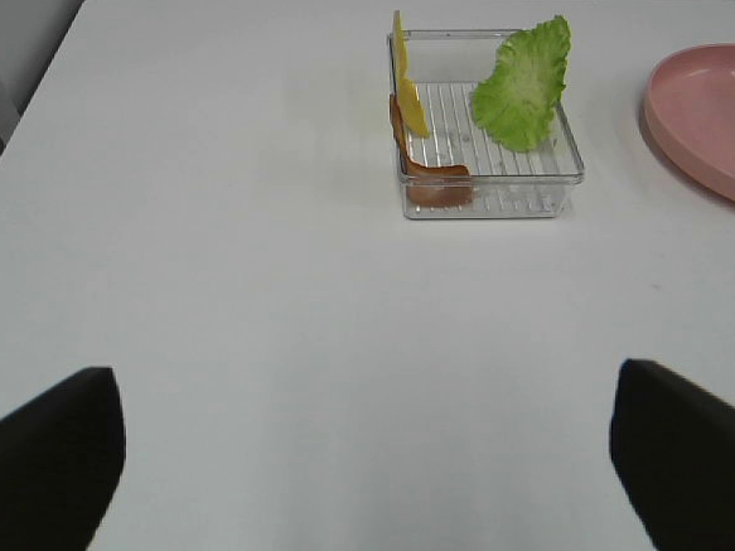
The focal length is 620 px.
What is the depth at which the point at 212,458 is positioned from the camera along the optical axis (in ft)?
1.171

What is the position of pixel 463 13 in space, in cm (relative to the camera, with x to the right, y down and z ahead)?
(10.2, -27.8, 65.1)

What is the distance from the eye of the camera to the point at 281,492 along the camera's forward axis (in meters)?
0.347

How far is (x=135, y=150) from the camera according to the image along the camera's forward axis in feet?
1.672

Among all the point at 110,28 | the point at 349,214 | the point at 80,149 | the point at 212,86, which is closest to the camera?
the point at 349,214

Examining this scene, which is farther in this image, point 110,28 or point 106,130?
point 110,28

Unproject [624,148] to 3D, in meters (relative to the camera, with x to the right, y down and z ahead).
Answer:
(0.220, -0.109, 0.530)

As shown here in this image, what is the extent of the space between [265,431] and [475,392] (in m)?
0.128

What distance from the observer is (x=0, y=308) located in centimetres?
41.4

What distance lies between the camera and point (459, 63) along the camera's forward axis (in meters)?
0.569

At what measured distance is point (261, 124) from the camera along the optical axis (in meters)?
0.535

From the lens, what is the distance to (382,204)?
481 mm

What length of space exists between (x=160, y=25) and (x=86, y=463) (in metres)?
0.609

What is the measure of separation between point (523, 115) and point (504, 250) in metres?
0.123

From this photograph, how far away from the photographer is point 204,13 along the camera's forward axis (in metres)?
0.638

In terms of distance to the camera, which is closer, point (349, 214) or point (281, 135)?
point (349, 214)

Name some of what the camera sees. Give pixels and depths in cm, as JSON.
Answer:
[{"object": "lettuce", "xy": [523, 82], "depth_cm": 50.2}]

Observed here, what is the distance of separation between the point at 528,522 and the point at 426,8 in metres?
0.523
